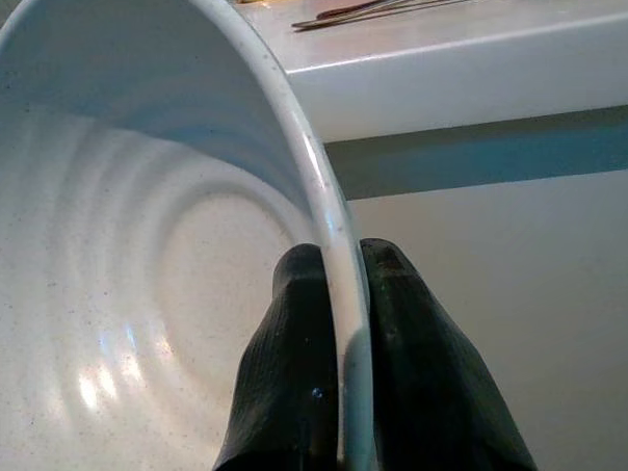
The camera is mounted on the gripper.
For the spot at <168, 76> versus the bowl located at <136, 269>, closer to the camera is the spot at <168, 76>.
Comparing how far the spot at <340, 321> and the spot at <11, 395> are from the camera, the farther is the spot at <11, 395>.
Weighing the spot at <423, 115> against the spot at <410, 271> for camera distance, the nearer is the spot at <410, 271>.
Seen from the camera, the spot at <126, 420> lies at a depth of 145 millimeters.
